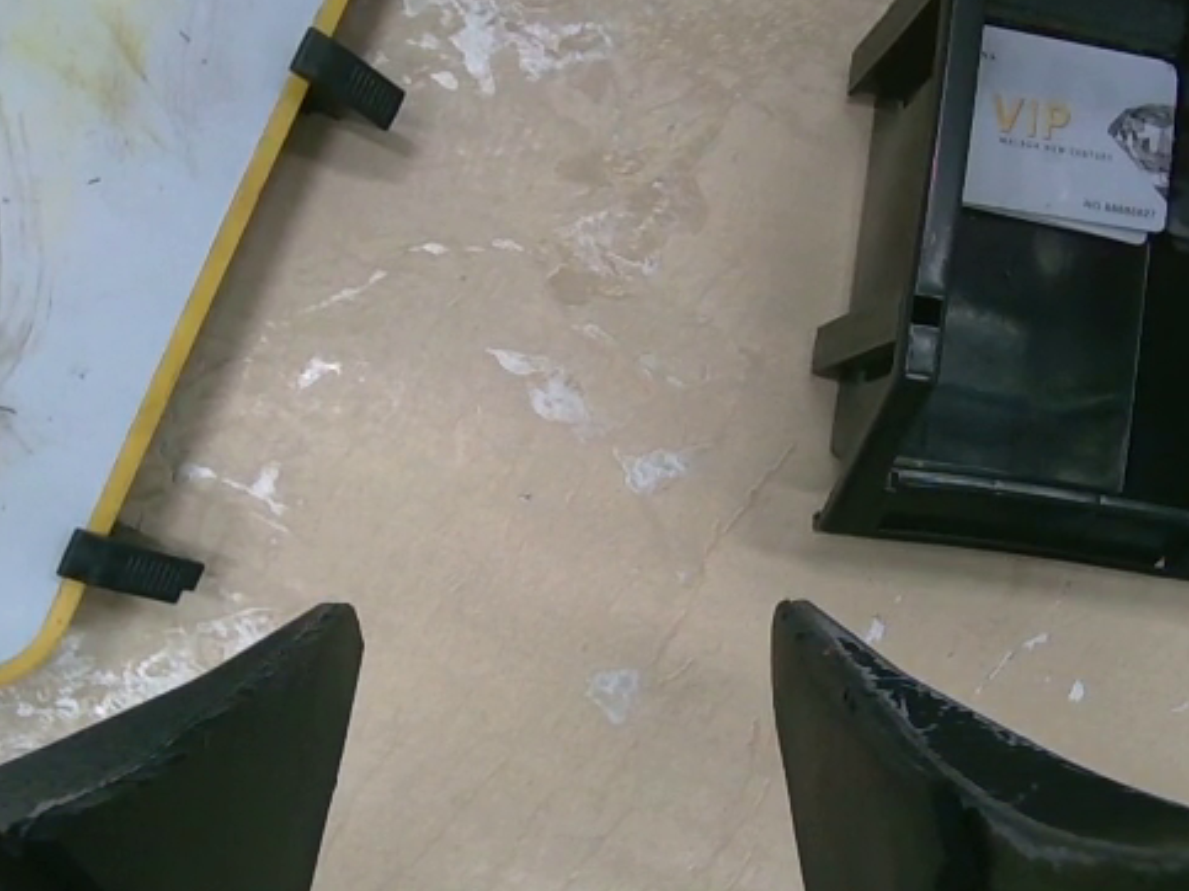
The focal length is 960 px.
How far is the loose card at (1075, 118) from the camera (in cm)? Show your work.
True size ~ 6.0 cm
Edges: (1055, 225), (1090, 44)
Size in the image = sqrt((1090 - 1055)**2 + (225 - 44)**2) = 184 px
Depth = focal length * true size / size in the image = 960 * 6.0 / 184 = 31.3 cm
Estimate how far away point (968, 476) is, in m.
0.266
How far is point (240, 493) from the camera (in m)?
0.288
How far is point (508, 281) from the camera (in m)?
0.297
